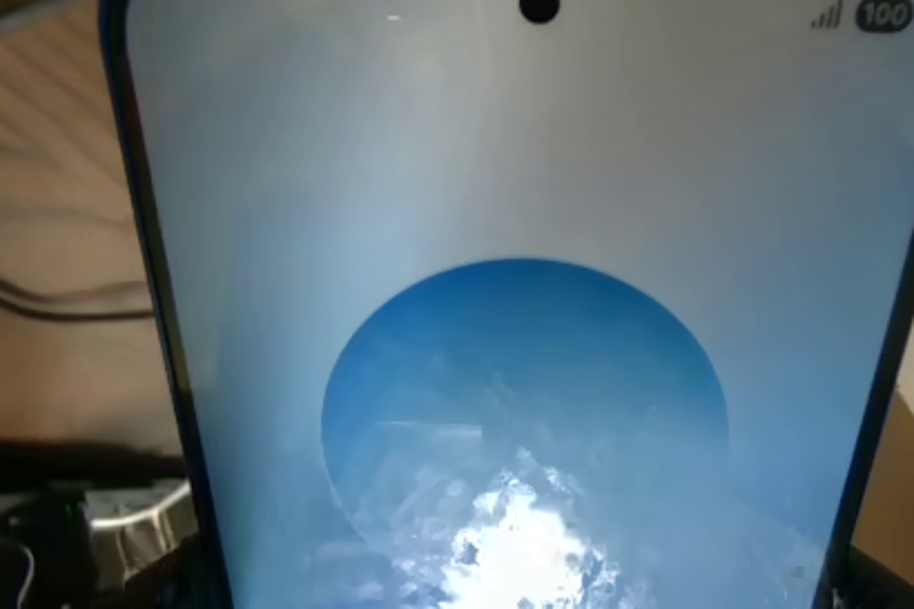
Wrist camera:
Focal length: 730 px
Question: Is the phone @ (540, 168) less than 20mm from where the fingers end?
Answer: No

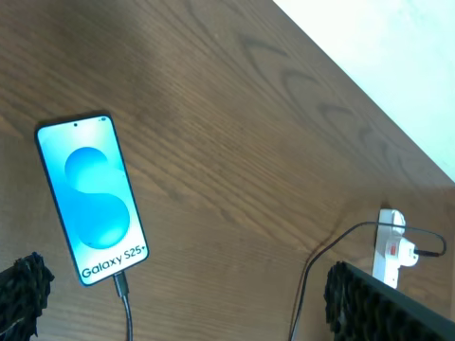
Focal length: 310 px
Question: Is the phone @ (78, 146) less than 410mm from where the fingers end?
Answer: Yes

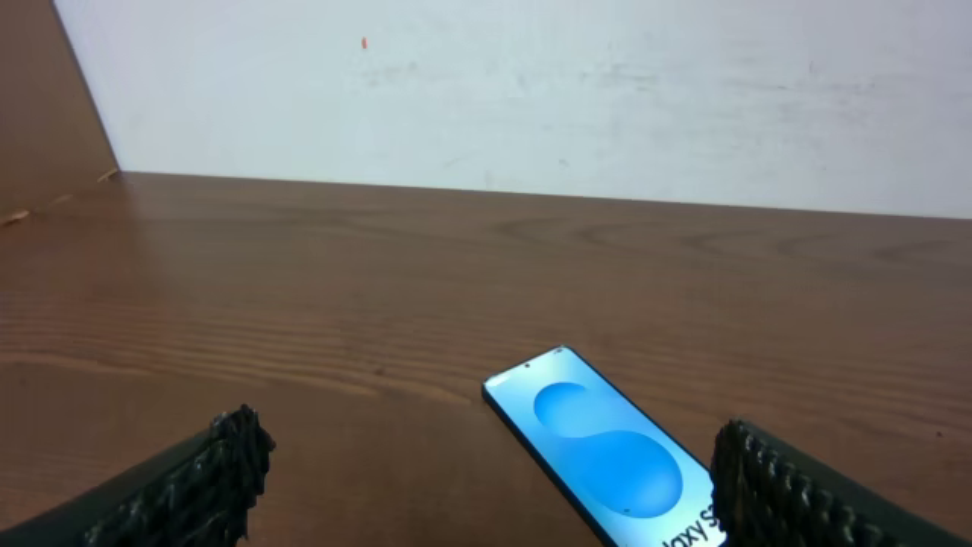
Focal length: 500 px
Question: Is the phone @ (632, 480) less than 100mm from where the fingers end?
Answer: No

